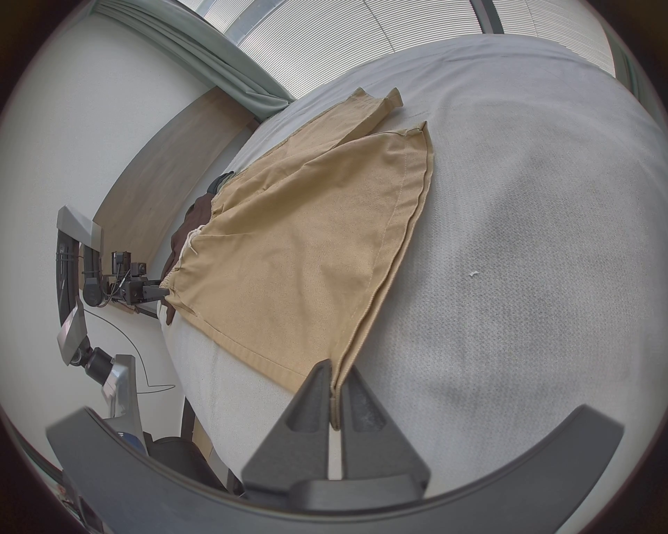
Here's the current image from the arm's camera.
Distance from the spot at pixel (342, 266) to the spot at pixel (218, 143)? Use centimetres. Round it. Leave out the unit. 131
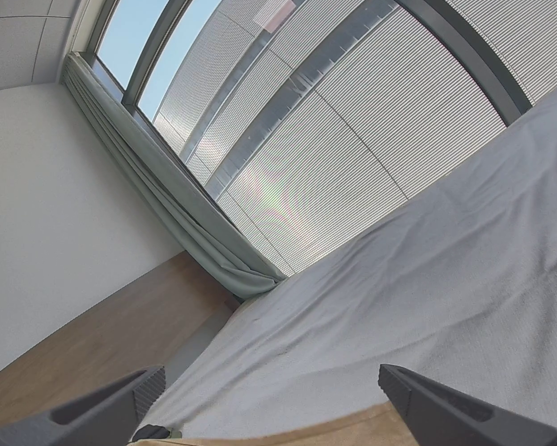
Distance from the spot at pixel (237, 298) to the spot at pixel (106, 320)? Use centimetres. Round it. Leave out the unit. 73
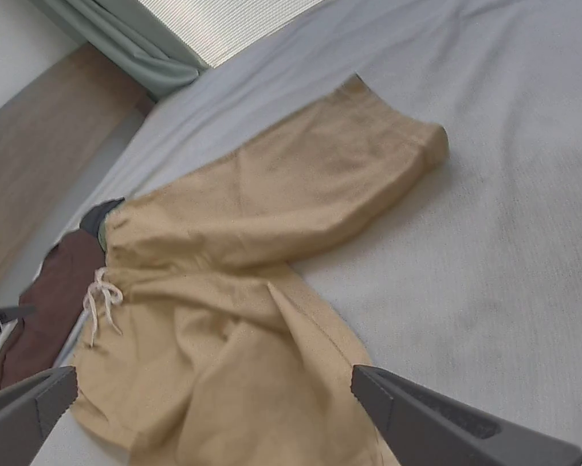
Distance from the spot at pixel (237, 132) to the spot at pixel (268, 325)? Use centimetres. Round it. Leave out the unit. 39
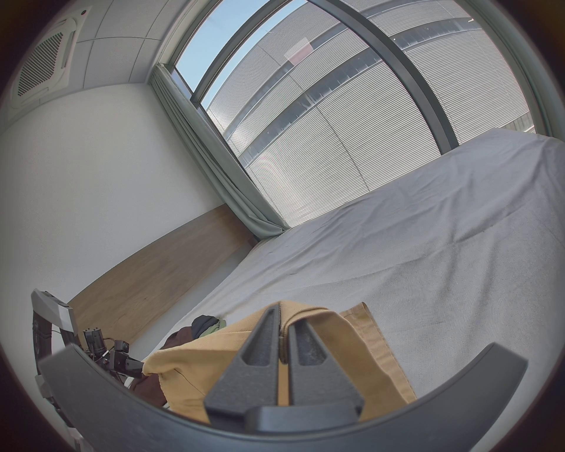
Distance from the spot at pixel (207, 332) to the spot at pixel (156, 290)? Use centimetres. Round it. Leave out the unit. 58
